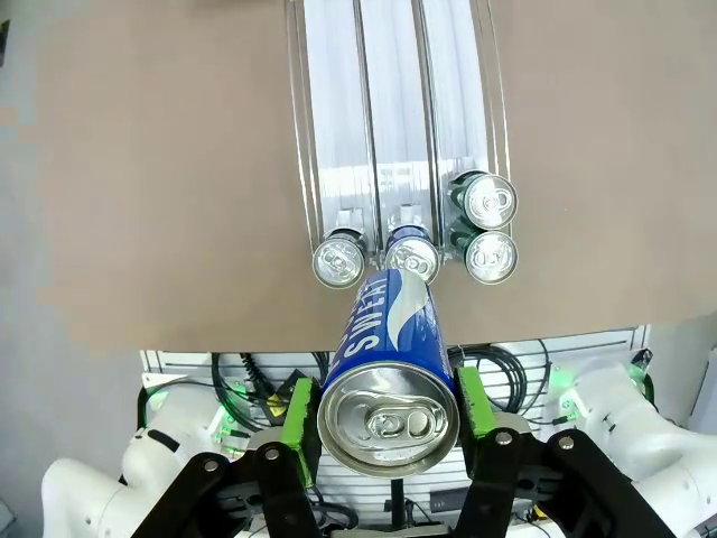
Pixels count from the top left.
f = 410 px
Query: Is pixel (562, 288) at less than 9 inches from the camera?
A) Yes
B) No
Result: B
Query: Please tell me the depth of pixel (540, 248) as seen from the camera.
A) 19.8 inches
B) 3.6 inches
C) 11.2 inches
D) 6.4 inches
Result: A
Query: I want to know how far the blue can @ (387, 371) is from the camera.
A) 5.2 inches
B) 3.4 inches
C) 7.8 inches
D) 11.8 inches
Result: A
Query: How far is the blue can @ (387, 371) located from pixel (224, 354)?
A) 26.3 inches
B) 15.6 inches
Result: A
